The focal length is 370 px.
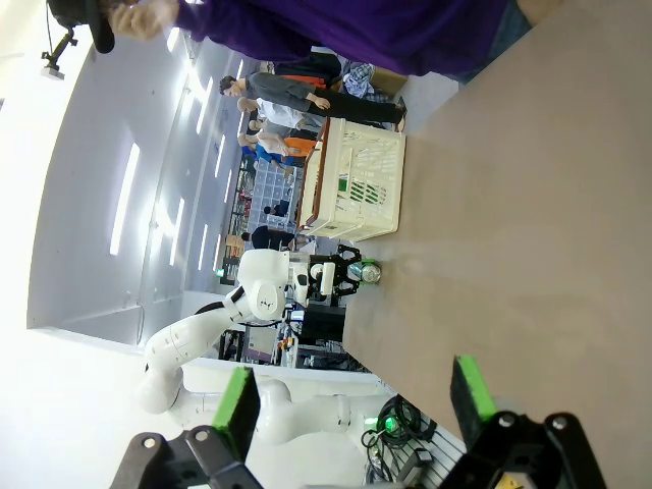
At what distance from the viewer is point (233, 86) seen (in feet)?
10.02

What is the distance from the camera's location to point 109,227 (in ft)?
9.29

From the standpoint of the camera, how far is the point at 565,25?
319 millimetres

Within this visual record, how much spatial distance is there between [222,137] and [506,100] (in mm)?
5878

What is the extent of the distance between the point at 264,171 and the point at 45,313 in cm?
434.3

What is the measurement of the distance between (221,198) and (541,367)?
226.70 inches

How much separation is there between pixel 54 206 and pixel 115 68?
127.0 centimetres

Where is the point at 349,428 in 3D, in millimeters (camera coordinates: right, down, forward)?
(96, 495, 980)

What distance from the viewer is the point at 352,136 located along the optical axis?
2.749 feet

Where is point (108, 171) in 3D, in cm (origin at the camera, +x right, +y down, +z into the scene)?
(-171.5, -69.3, 267.9)

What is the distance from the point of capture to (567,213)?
336mm

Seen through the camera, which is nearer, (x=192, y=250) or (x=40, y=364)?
(x=40, y=364)

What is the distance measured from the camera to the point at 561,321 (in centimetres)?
32.5

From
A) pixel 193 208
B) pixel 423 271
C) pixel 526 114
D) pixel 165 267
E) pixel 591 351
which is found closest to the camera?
pixel 591 351

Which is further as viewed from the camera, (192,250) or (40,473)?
(192,250)

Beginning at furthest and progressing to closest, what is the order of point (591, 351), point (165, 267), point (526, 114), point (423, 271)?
point (165, 267) > point (423, 271) > point (526, 114) > point (591, 351)

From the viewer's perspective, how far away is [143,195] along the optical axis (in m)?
3.43

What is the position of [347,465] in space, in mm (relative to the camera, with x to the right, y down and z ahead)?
(173, 1145, 1800)

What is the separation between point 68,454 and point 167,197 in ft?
10.16

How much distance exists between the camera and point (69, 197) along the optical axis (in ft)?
7.13

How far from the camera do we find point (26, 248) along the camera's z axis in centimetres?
179.9

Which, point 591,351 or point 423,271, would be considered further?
point 423,271

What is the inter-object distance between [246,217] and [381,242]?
4.92 metres
